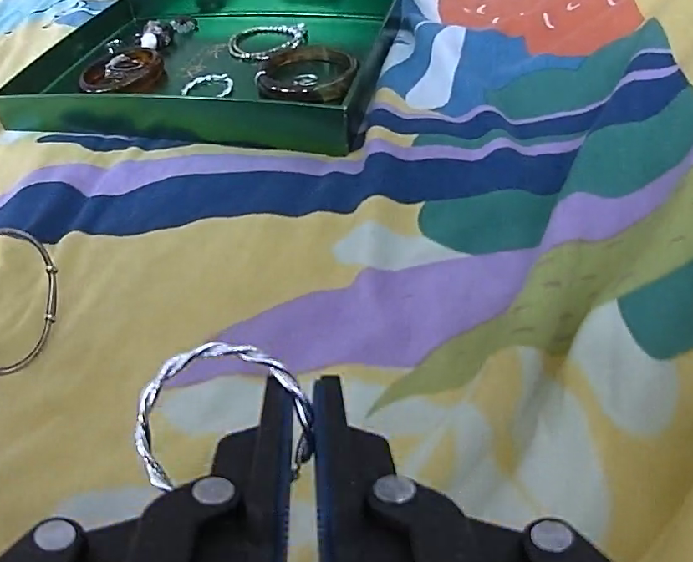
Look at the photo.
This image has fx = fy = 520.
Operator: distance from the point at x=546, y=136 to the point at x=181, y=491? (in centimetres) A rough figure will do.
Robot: 27 centimetres
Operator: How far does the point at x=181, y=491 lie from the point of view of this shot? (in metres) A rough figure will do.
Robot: 0.07 metres
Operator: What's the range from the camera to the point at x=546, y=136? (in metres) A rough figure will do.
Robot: 0.27 metres
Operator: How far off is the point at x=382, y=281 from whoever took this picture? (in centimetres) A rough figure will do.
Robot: 23 centimetres
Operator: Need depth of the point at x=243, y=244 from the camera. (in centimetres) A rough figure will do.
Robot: 25 centimetres
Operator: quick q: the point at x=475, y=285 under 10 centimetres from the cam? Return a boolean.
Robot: false
